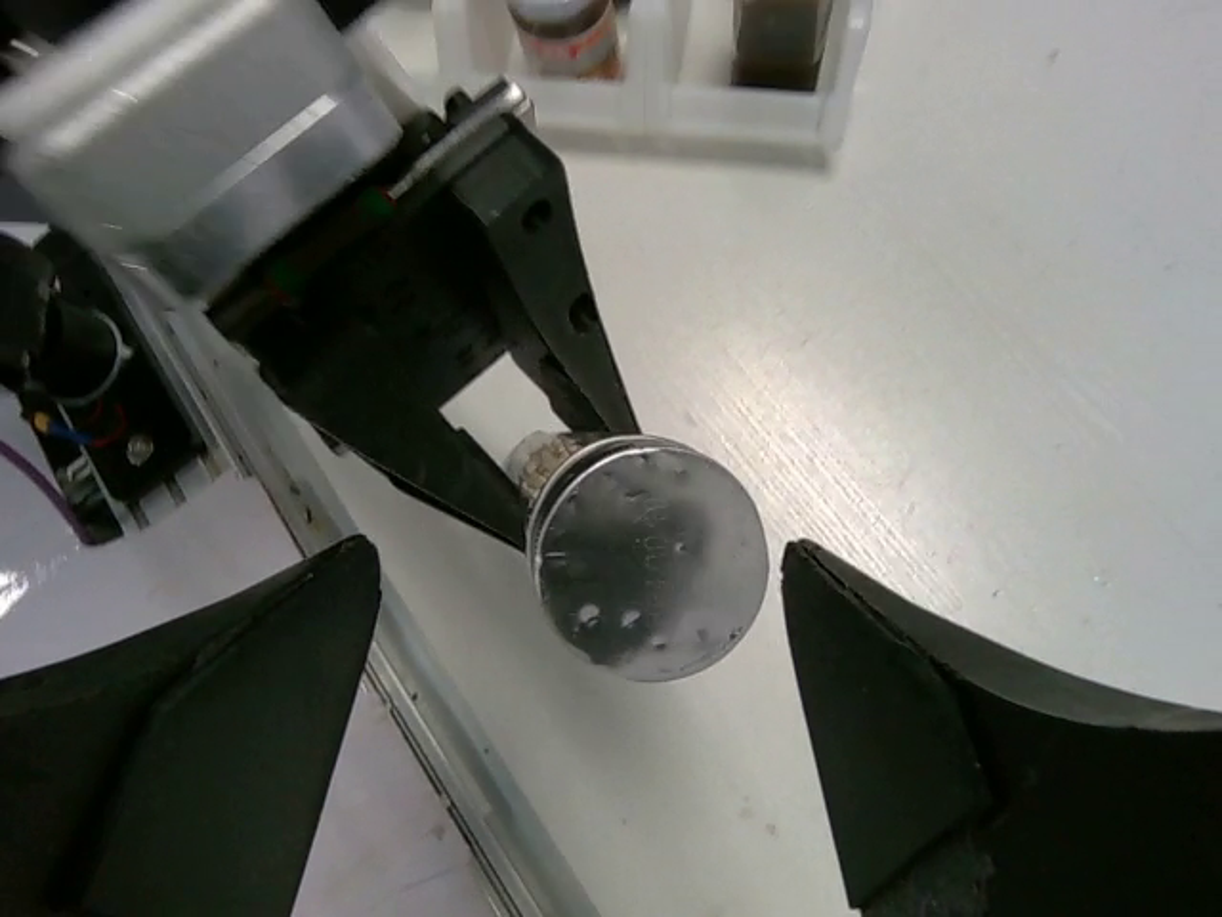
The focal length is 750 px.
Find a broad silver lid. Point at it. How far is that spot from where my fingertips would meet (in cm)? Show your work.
Where the fingertips would meet: at (579, 553), depth ≈ 14.9 cm
Broad silver lid: at (646, 549), depth ≈ 17.8 cm
Ahead = object depth - fingertip depth = 17.8 - 14.9 = 2.9 cm
Right of the fingertips ≈ 1.5 cm
Down from the fingertips ≈ 0.2 cm
Total distance = √(ahead² + right² + down²) = √(2.9² + 1.5² + 0.2²) = 3.3 cm
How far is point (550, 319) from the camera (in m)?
0.179
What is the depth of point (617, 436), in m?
0.184
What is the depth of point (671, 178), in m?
0.485
